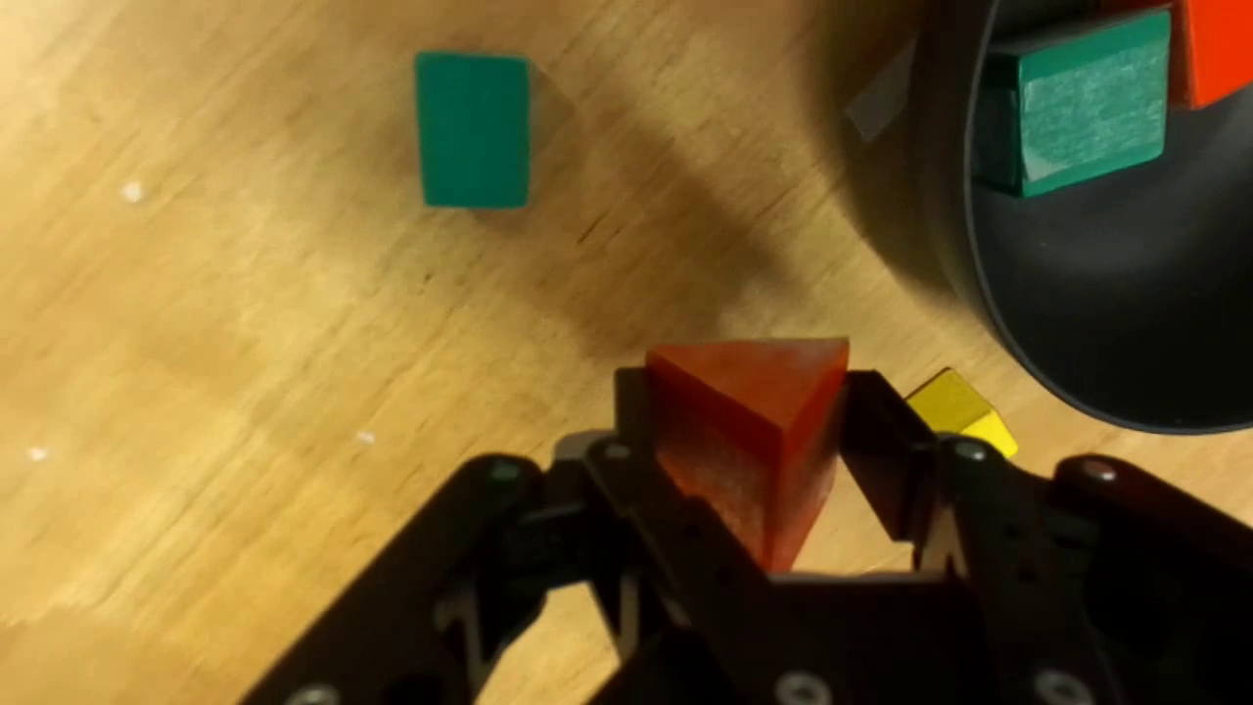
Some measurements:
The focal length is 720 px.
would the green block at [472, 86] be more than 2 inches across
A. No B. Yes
A. No

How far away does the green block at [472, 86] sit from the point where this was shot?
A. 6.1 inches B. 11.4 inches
A. 6.1 inches

